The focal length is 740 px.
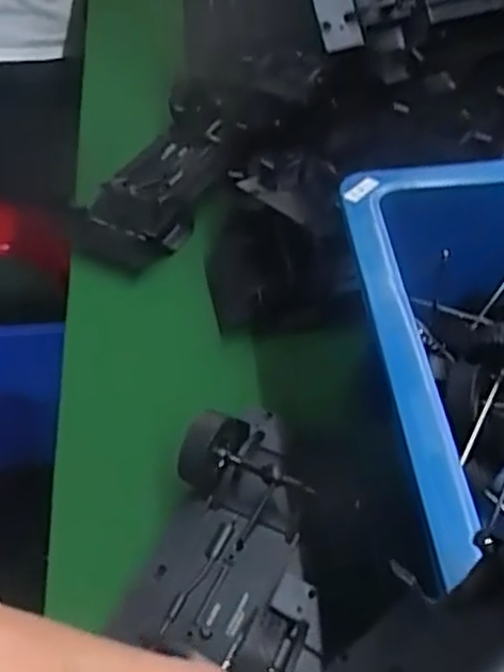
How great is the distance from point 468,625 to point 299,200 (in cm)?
32.0

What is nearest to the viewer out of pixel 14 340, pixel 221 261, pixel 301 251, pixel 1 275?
pixel 301 251

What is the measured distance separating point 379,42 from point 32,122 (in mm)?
663

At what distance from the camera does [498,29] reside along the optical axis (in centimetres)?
45.9

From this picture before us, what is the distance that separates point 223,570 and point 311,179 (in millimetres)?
256

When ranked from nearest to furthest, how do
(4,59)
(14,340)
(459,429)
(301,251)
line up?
(459,429) → (301,251) → (4,59) → (14,340)

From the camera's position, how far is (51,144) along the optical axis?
1016 mm

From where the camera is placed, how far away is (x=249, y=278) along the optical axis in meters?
0.465

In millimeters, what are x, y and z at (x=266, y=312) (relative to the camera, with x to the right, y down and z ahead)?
(9, -15, 454)

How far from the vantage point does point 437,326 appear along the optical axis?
41.2 cm

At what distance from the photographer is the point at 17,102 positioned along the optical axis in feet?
3.191

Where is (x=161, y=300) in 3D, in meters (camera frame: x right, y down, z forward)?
(-0.060, -0.024, 0.499)

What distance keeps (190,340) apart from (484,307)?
184 mm

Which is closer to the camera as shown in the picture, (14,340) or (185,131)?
(185,131)

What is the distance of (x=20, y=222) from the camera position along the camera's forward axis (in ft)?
3.547

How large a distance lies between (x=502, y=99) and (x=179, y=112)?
239mm

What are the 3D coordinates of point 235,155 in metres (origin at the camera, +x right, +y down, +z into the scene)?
(-0.012, -0.136, 0.560)

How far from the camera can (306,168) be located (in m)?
0.481

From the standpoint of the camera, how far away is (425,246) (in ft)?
1.283

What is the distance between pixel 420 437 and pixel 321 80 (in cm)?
36.4

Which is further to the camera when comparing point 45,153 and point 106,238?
point 45,153

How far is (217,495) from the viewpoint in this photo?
1.205 ft

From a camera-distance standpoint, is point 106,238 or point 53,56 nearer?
point 106,238
